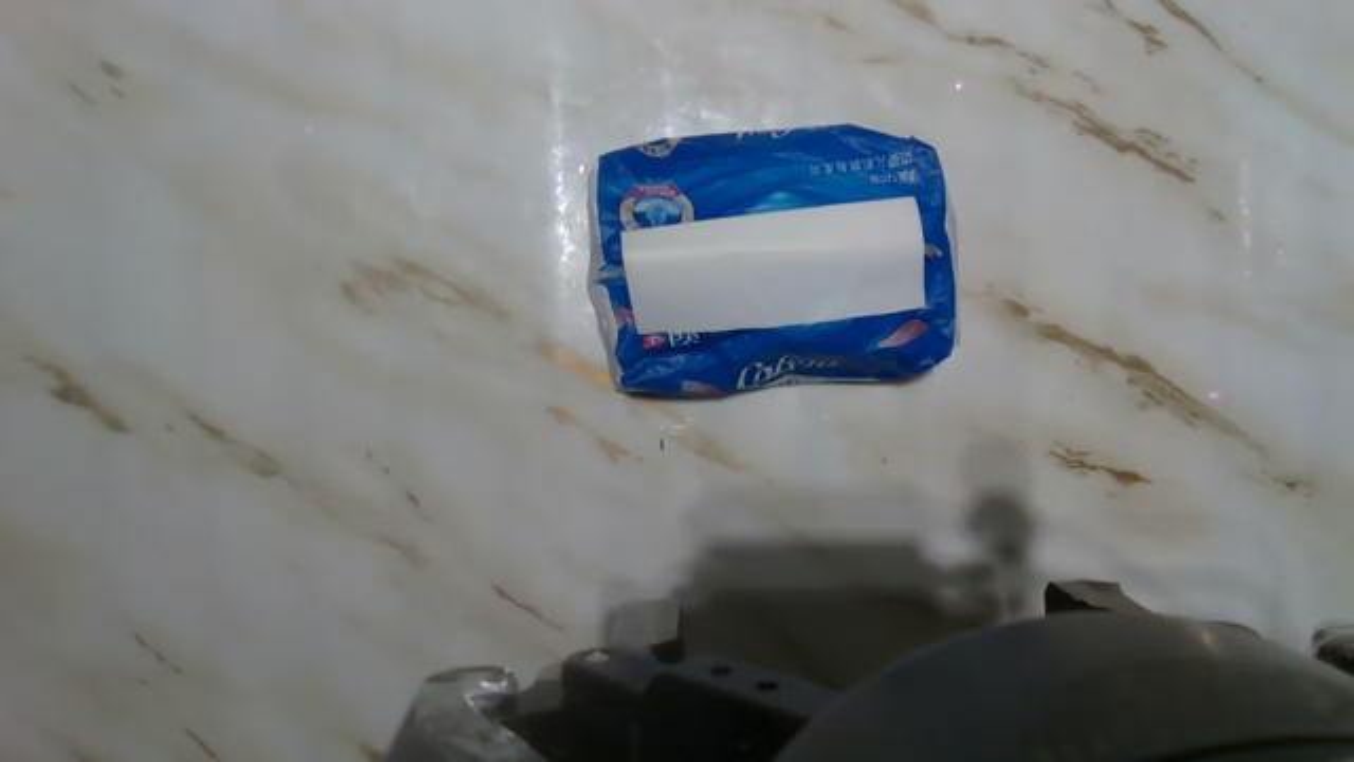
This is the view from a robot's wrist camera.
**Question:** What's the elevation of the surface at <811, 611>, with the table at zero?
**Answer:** It's 0.0 cm up.

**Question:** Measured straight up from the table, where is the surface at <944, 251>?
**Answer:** It's 4.5 cm up.

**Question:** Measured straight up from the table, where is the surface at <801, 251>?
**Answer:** It's 5.4 cm up.

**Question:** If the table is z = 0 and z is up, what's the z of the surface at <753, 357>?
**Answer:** Its height is 3.3 cm.

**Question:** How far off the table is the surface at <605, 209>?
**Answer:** Its height is 3.8 cm.

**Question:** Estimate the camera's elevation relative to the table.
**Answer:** It's 42.6 cm up.

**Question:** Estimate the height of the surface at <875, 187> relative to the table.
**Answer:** It's 4.0 cm up.

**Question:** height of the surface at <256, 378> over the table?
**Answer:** Its height is 0.0 cm.

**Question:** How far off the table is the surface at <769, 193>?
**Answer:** It's 3.9 cm up.

